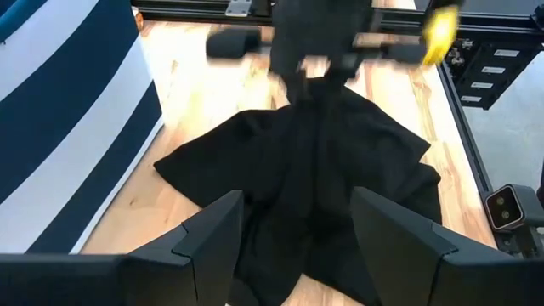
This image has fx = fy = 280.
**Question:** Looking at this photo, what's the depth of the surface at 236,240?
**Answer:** 3.8in

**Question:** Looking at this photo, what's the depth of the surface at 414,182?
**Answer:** 14.6in

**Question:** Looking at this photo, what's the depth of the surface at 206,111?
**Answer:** 18.4in

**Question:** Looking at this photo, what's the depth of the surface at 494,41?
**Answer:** 22.6in

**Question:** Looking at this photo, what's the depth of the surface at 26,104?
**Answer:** 8.3in

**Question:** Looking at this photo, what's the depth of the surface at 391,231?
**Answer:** 3.0in

